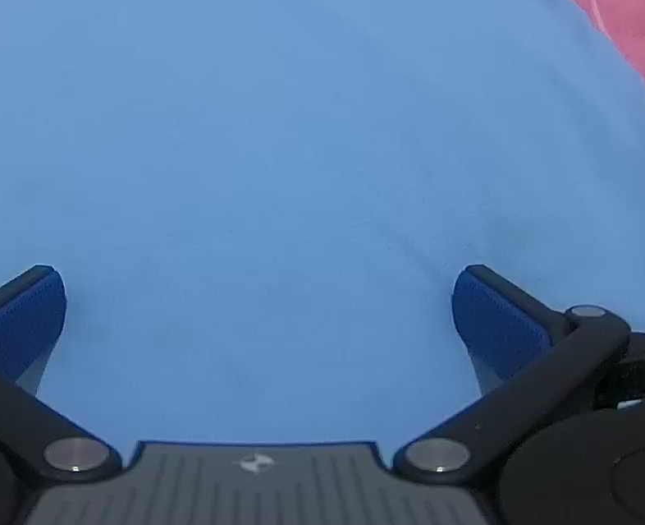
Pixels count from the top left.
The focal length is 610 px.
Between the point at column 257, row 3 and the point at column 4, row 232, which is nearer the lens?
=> point at column 4, row 232
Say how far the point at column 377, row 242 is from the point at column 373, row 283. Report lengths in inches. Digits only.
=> 0.5
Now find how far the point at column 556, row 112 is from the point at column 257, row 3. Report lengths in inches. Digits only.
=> 5.4
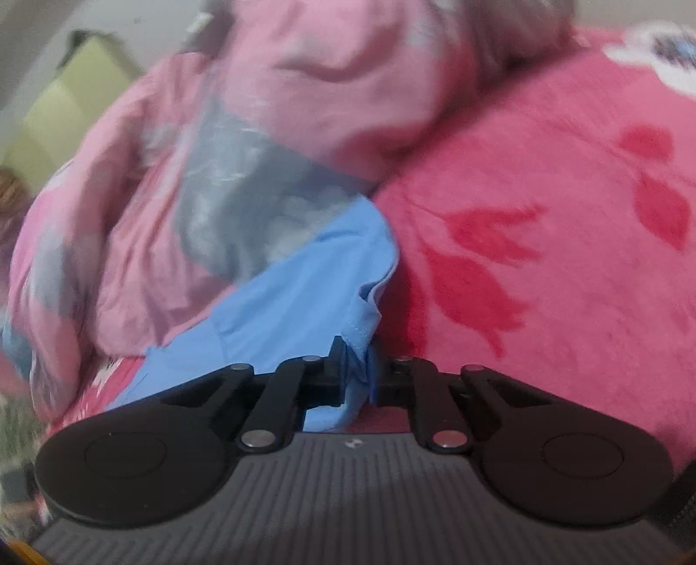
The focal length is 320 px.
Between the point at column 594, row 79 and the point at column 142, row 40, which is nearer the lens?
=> point at column 594, row 79
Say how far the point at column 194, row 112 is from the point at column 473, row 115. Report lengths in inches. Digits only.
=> 13.5
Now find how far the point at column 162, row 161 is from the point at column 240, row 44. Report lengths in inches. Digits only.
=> 10.2
